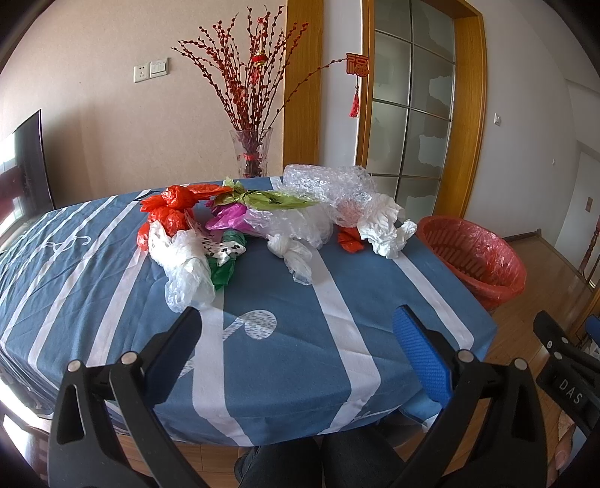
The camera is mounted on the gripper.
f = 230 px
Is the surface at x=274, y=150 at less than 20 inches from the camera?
Nope
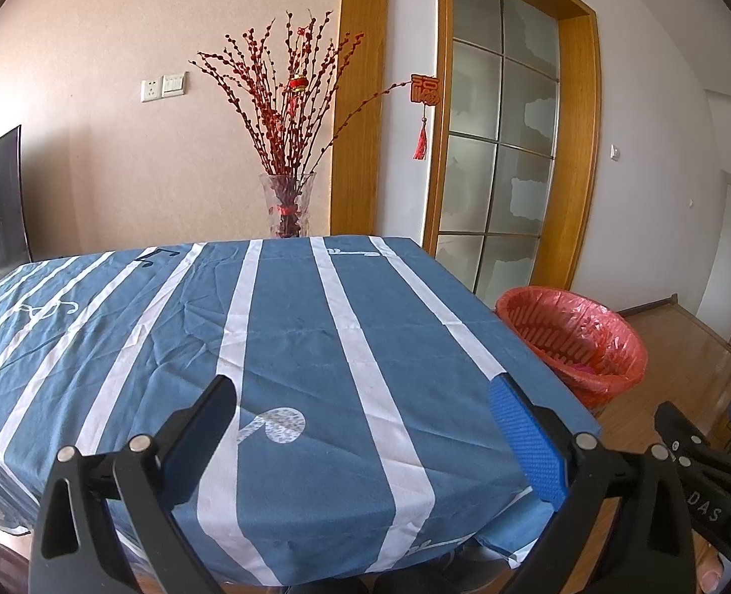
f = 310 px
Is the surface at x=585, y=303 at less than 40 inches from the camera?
Yep
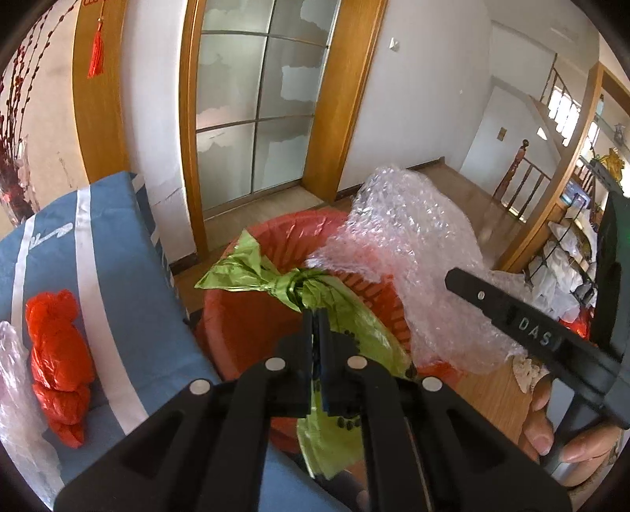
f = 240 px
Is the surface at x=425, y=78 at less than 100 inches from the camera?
Yep
